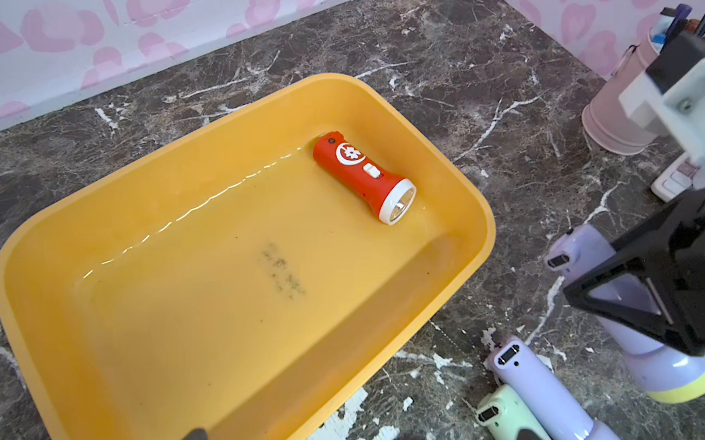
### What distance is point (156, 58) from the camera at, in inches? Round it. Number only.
19

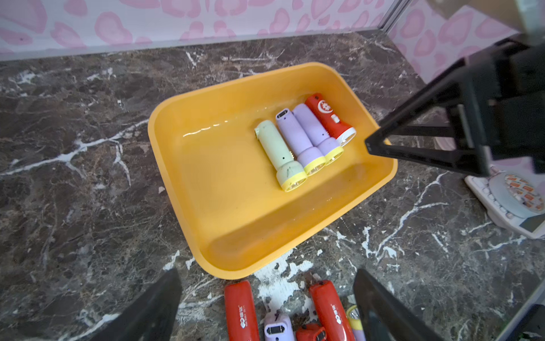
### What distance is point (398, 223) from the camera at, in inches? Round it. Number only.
14

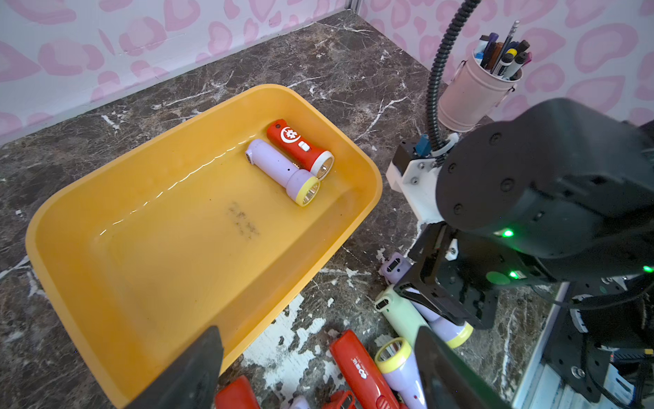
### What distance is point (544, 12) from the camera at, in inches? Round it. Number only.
18

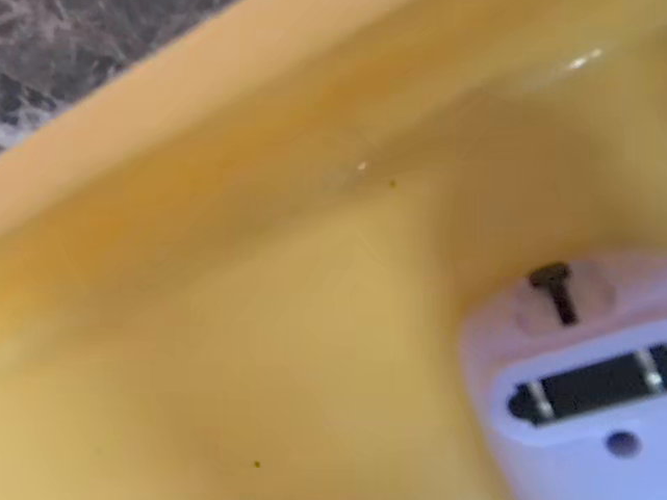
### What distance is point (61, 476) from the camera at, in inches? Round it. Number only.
6

